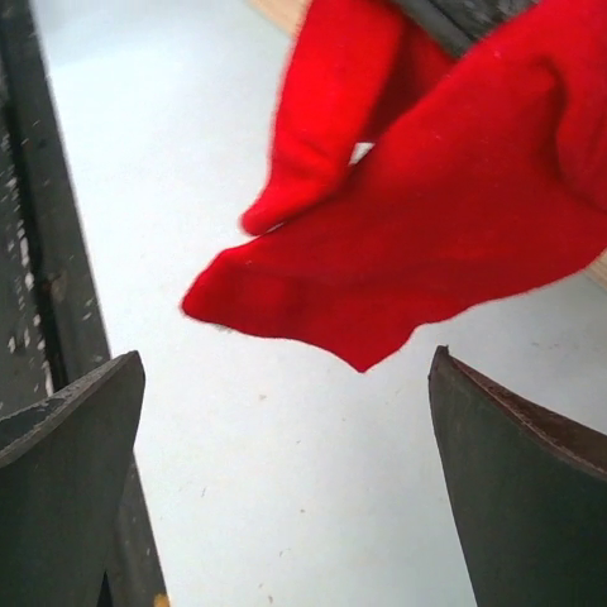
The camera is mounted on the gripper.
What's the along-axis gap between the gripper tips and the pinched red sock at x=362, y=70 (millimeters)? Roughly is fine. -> 11
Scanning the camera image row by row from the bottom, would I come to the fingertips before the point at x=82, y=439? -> no
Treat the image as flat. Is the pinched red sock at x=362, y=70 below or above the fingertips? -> above
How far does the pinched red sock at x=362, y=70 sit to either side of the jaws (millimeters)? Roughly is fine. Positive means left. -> -14
